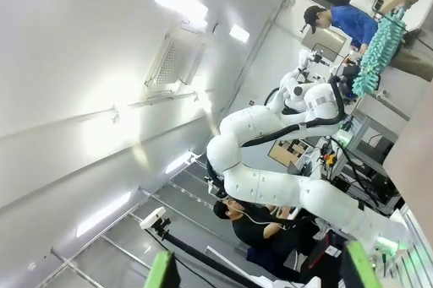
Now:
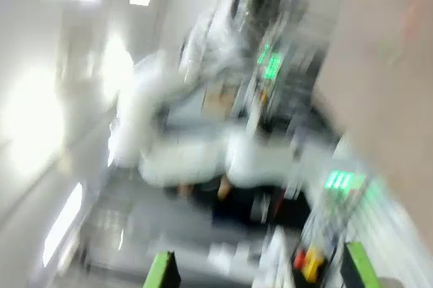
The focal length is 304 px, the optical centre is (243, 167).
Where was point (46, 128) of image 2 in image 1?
[124, 119]
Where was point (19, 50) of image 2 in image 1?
[124, 39]
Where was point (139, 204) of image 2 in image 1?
[181, 220]
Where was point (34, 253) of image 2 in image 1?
[69, 226]
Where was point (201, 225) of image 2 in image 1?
[233, 260]
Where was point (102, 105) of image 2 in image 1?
[178, 118]
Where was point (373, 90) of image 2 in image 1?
out of view
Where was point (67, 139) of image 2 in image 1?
[138, 137]
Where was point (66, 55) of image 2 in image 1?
[163, 60]
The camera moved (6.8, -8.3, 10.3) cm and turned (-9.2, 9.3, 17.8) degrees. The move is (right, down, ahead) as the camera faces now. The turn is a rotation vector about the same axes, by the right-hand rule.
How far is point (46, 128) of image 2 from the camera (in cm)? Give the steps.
Same point in image 1: (124, 119)
Lens distortion: too large to triangulate
Depth by eye ≈ 237.2 cm
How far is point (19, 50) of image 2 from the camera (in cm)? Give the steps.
Same point in image 1: (124, 39)
Lens distortion: too large to triangulate
Depth by eye ≈ 166.8 cm
